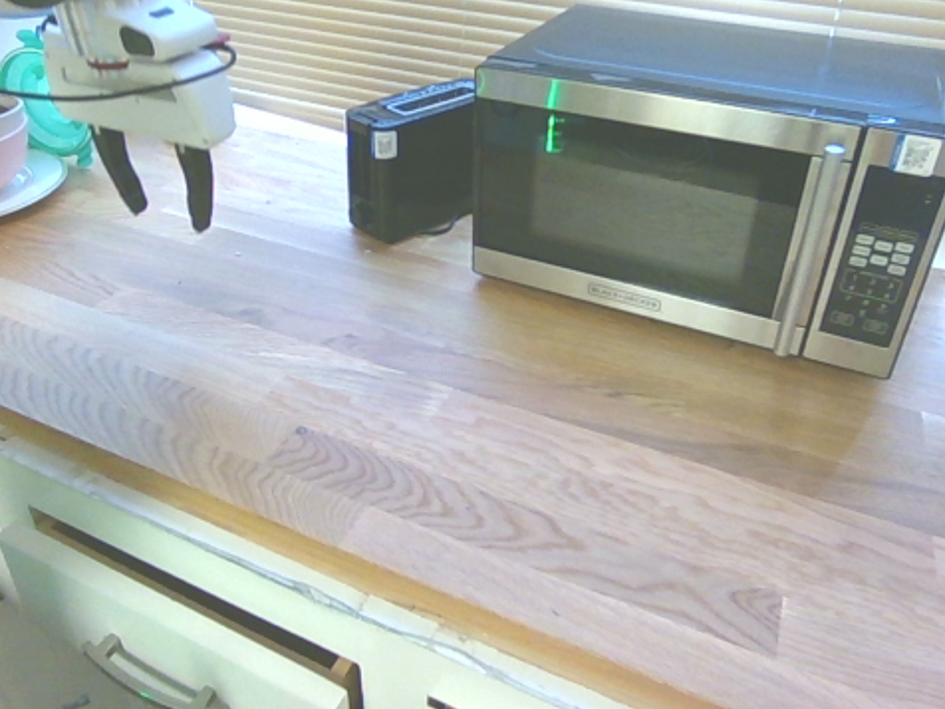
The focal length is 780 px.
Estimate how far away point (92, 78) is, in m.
0.690
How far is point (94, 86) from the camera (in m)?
0.690
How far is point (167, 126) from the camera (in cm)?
67.0
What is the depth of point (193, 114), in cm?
64.6
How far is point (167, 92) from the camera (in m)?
0.653
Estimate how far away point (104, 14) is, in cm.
61.6
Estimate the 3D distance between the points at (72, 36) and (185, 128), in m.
0.111
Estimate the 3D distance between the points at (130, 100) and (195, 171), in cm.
8.0
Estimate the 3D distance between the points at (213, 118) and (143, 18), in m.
0.092
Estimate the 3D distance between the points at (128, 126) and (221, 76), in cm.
11.1
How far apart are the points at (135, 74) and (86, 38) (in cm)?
4.6
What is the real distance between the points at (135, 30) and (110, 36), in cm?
2.7
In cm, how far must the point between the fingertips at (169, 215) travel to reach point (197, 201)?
6.1
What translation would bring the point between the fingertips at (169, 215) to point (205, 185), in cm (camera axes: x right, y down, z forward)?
4.8, -2.5, -4.1
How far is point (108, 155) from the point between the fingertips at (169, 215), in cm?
7.8
